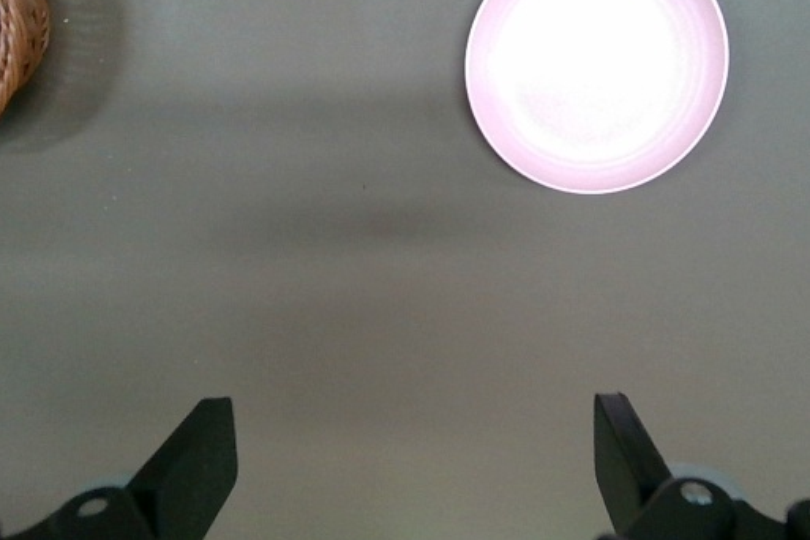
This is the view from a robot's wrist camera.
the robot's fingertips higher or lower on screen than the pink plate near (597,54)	Lower.
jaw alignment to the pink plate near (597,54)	Right by 12.5 centimetres; up by 12.4 centimetres.
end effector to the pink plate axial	32.7 centimetres.
